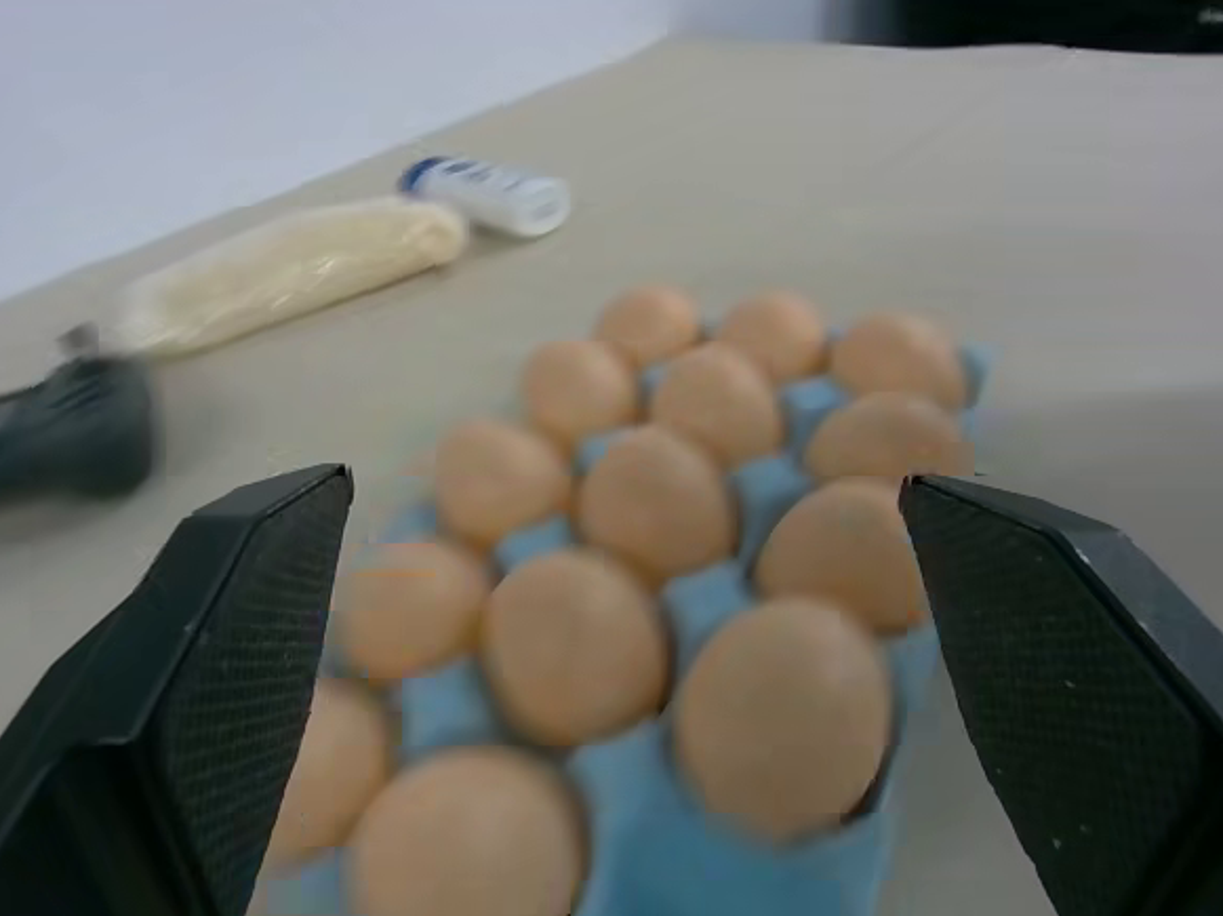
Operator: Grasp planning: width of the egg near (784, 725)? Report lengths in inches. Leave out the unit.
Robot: 1.5
